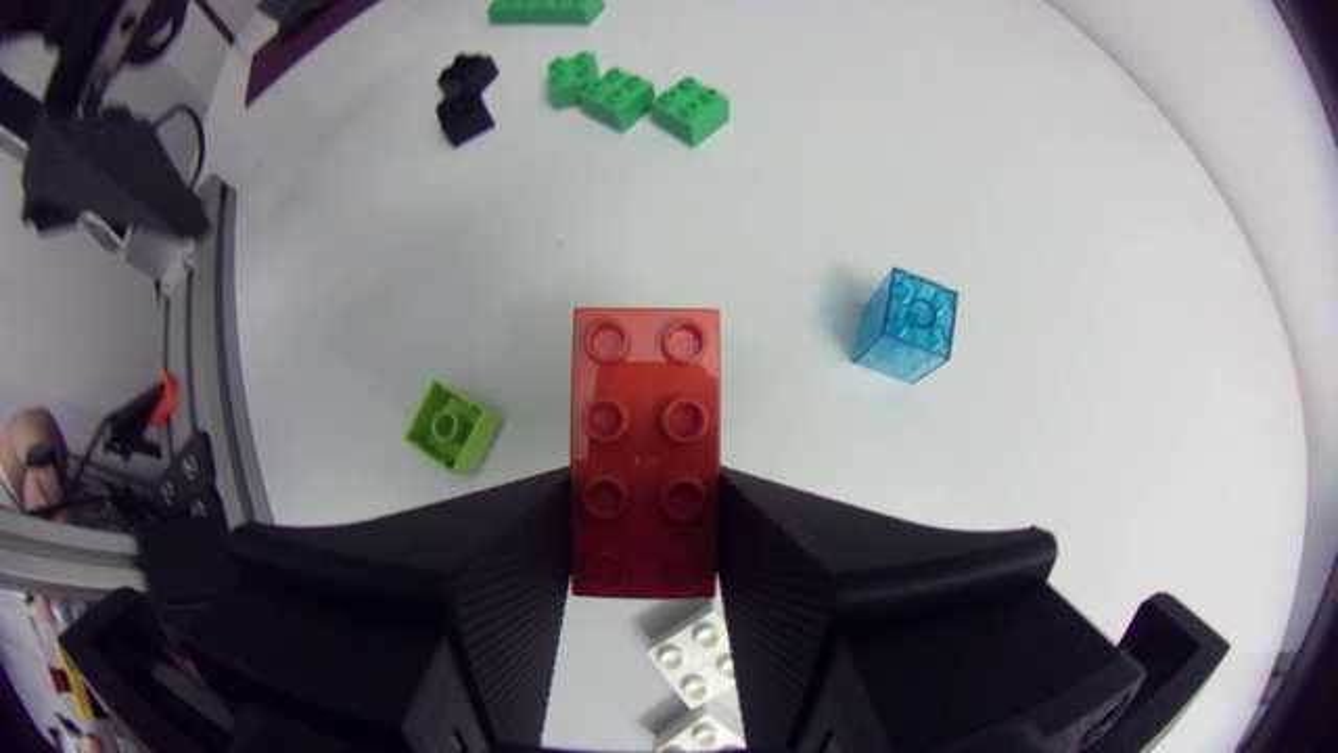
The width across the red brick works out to 31 mm.
